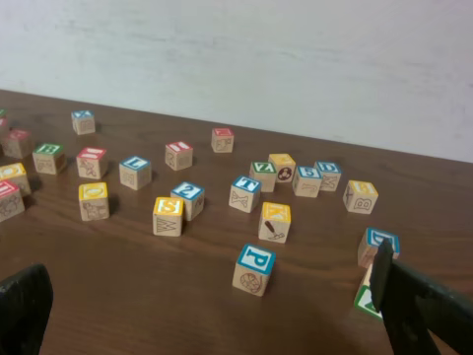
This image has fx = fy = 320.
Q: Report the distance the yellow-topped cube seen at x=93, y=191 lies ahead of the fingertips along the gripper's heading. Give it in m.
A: 0.242 meters
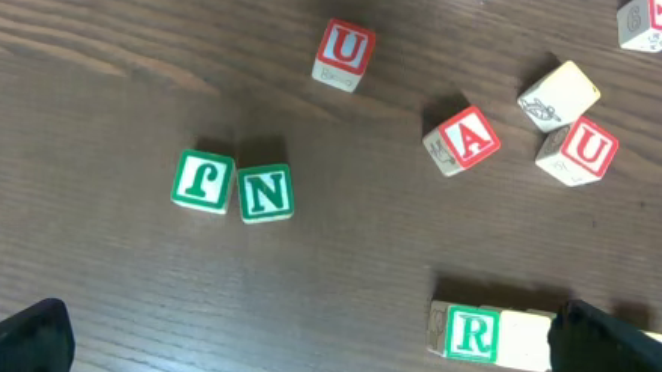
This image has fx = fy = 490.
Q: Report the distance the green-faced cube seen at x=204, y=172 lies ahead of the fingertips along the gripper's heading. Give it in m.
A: 0.170 meters
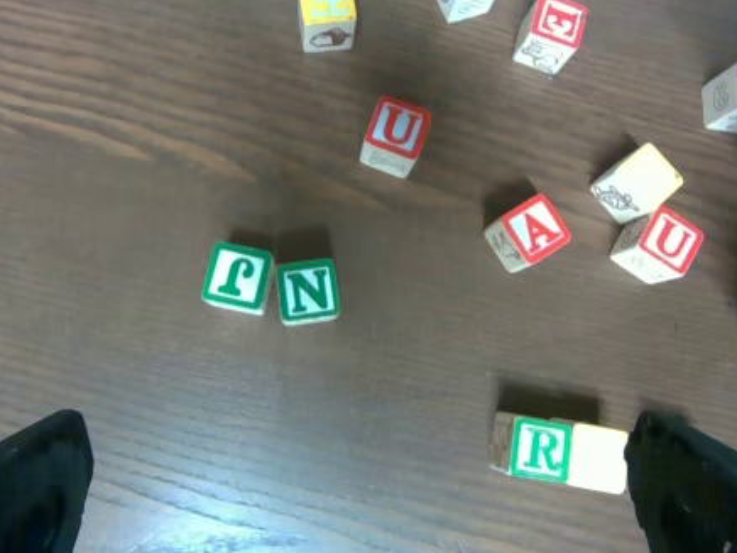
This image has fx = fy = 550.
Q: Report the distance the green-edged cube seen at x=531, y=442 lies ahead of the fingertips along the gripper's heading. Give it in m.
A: 0.130 meters
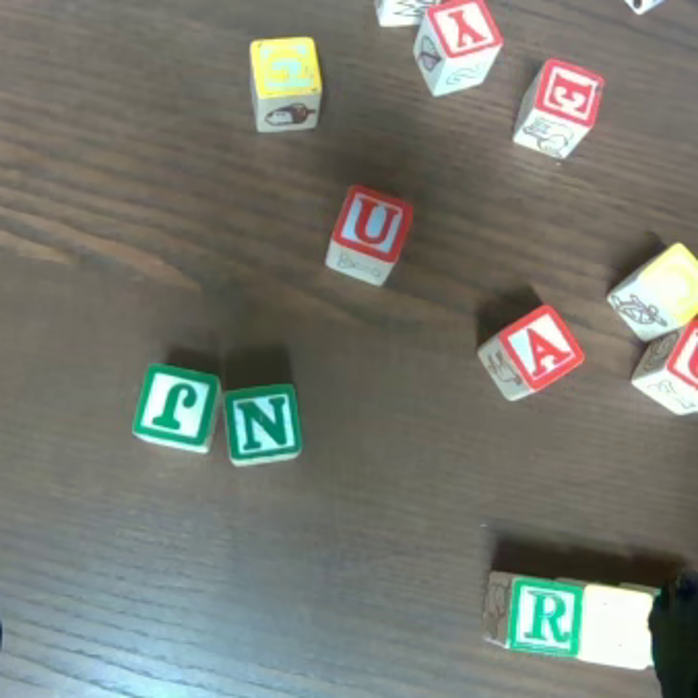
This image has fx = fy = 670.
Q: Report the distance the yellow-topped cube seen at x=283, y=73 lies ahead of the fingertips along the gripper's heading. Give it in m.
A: 0.264 meters
